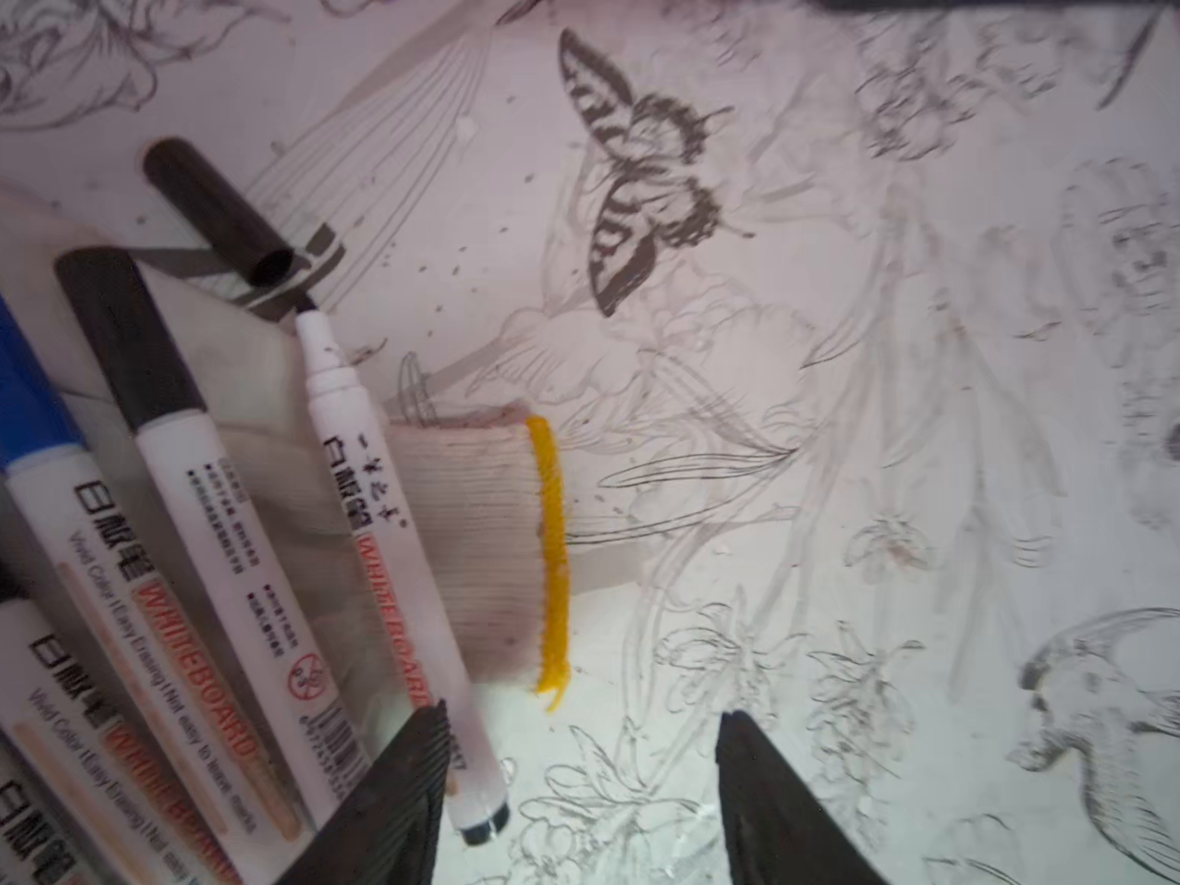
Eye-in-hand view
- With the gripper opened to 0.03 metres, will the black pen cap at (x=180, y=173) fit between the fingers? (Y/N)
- Y
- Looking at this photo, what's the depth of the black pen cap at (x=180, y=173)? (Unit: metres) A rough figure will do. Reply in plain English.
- Around 0.12 metres.
